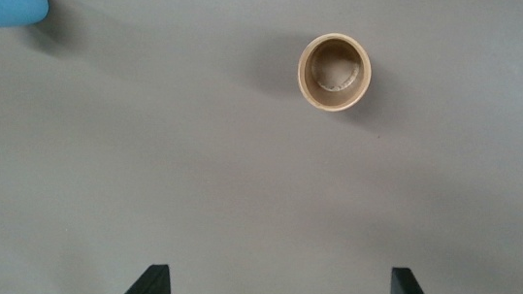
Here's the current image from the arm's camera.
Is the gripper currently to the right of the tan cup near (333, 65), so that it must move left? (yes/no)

No.

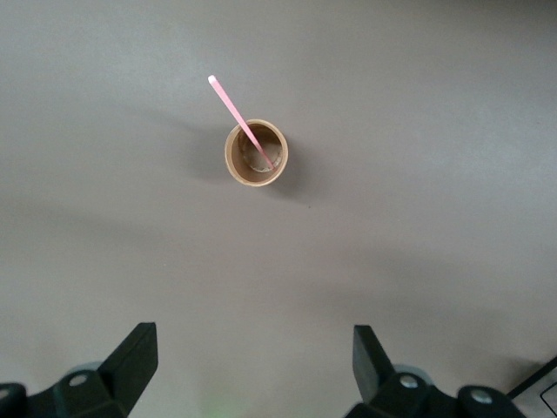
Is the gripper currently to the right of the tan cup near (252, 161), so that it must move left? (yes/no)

Yes.

